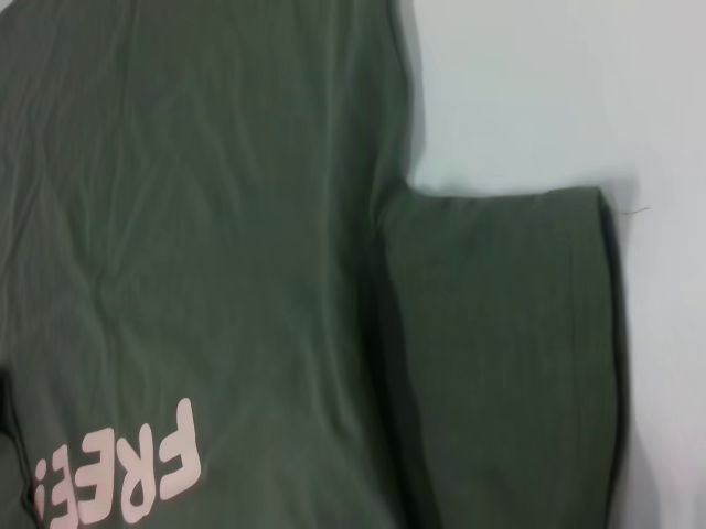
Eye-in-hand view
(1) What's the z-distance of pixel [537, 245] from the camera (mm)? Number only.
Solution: 244
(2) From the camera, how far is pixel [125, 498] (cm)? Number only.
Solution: 37.1
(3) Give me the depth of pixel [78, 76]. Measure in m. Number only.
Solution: 0.538
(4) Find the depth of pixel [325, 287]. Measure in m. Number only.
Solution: 0.302
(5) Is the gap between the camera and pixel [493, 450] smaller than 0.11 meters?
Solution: No
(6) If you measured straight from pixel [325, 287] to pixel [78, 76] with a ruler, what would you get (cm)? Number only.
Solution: 35.3
